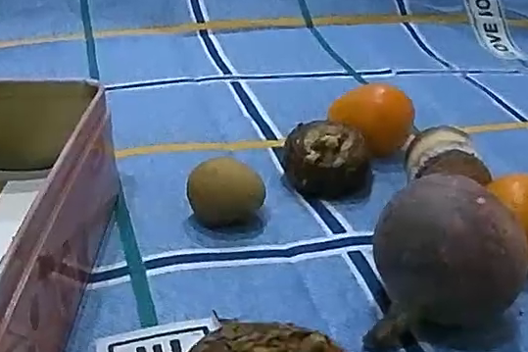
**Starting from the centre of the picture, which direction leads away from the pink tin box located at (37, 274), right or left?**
Right

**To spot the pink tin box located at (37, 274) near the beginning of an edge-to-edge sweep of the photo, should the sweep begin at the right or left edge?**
Left

